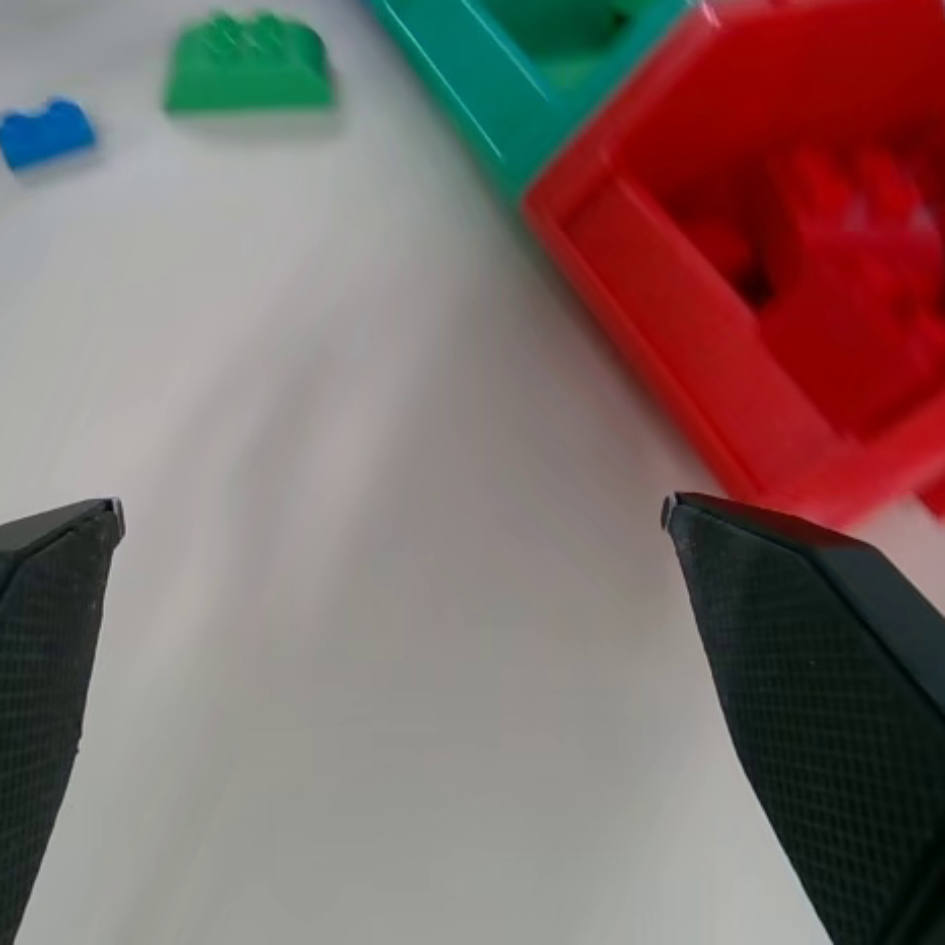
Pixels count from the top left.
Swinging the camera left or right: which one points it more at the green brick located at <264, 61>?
left

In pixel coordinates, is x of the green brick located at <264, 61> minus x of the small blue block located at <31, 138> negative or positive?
positive

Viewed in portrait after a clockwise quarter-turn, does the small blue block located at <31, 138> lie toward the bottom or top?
top

